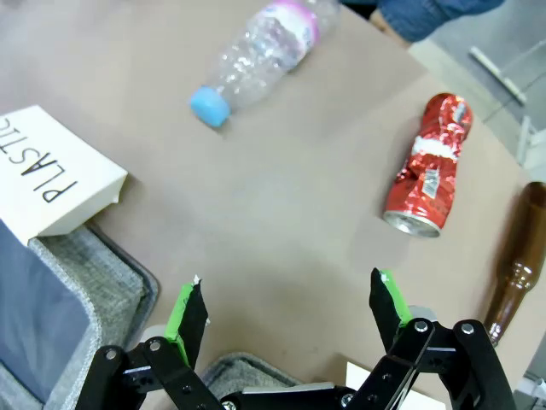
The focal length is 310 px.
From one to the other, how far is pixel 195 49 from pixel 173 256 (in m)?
0.19

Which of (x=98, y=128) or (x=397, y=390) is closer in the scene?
(x=397, y=390)

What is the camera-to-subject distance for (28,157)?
0.551 feet

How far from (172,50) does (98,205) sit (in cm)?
16.2

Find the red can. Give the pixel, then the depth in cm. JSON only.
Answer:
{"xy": [426, 166], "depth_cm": 23.1}

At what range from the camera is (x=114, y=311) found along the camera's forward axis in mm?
161

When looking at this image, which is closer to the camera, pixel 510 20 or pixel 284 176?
pixel 284 176

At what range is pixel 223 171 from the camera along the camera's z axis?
0.25 meters

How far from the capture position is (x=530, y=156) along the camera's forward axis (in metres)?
1.31

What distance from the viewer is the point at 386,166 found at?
0.27 meters

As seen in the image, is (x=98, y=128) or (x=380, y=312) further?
(x=98, y=128)

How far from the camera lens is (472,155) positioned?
0.939ft

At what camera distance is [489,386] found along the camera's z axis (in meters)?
0.06

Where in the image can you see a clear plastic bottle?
[257, 55]

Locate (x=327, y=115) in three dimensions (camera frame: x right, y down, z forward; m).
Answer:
(0.049, -0.086, 0.269)

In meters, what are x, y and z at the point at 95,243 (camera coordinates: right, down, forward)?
(-0.128, 0.023, 0.201)

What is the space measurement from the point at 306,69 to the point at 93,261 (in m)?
0.24

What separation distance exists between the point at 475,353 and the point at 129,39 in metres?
0.35

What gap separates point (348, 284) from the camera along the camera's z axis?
0.836 ft
